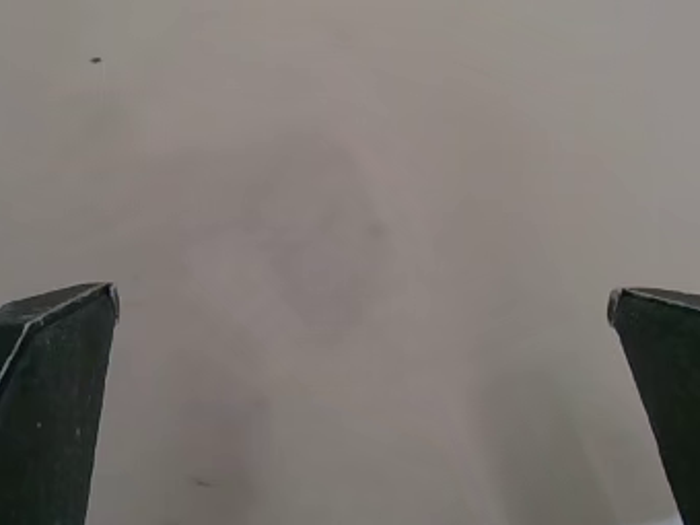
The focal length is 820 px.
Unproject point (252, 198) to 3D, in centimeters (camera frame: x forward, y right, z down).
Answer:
(18.1, -2.2, -1.4)

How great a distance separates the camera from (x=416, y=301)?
0.180 meters

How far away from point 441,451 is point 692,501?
78 mm

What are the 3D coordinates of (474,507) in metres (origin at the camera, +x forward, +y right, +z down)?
(0.159, 0.024, 0.047)

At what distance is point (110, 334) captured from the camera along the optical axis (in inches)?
4.04

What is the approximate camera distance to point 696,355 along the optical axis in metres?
0.087

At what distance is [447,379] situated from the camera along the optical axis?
17.2cm

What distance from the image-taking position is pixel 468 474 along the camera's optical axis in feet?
0.533

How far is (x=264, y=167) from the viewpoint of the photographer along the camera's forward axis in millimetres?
187

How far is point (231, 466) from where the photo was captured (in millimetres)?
147

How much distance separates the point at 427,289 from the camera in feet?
0.599

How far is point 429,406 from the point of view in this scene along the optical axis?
0.168 metres

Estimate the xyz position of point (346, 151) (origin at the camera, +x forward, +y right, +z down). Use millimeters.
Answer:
(196, -1, -27)

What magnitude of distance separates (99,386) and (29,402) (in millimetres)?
26
